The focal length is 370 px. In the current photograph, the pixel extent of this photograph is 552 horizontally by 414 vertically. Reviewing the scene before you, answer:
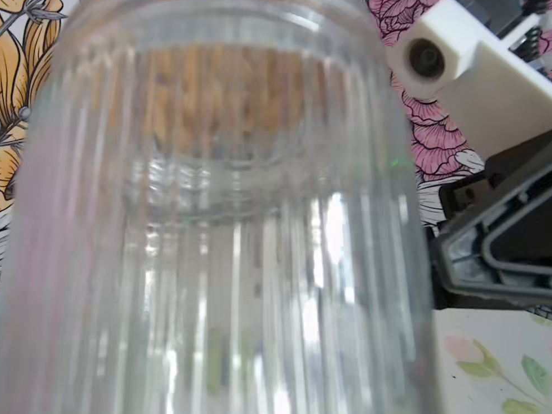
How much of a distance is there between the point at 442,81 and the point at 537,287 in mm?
109

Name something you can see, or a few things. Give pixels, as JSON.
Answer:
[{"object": "clear ribbed jar", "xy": [211, 259]}]

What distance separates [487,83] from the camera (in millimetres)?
195

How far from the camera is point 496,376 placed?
0.510m

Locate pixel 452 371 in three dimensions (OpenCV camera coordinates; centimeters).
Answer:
(21.9, 19.9, 51.0)

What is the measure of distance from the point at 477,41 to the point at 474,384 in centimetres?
44.1

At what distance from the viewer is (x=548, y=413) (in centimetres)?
48.0

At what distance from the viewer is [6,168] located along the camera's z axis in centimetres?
37.2

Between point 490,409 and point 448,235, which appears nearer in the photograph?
point 448,235

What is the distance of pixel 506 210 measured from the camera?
135mm

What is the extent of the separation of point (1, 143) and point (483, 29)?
41.7 centimetres

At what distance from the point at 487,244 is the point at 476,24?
10.7cm

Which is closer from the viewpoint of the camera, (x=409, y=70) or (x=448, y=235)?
(x=448, y=235)

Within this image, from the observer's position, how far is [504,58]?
7.33 inches

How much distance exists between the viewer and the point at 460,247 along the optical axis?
0.425ft

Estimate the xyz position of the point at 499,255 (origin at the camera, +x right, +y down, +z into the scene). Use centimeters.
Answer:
(7.1, 1.6, 13.5)

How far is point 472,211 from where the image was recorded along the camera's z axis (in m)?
0.134

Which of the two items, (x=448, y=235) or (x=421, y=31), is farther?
(x=421, y=31)
